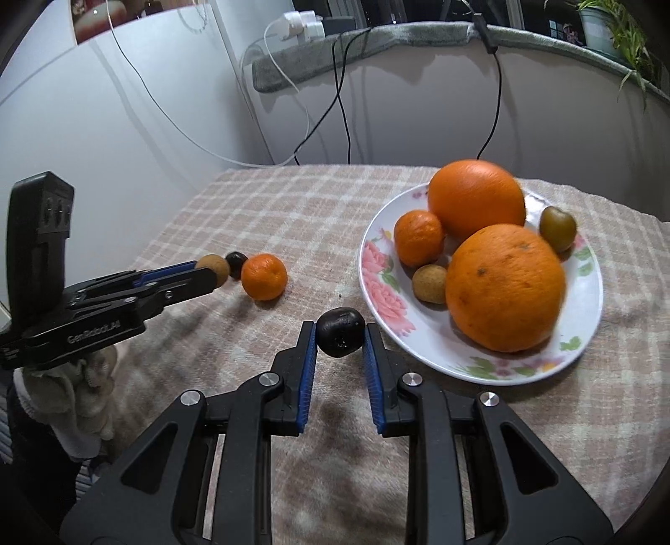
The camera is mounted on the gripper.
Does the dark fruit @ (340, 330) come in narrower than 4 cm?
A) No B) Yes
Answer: B) Yes
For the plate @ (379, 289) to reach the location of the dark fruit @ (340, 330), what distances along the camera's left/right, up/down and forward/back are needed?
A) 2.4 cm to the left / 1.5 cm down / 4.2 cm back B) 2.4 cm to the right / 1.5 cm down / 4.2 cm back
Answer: A) 2.4 cm to the left / 1.5 cm down / 4.2 cm back
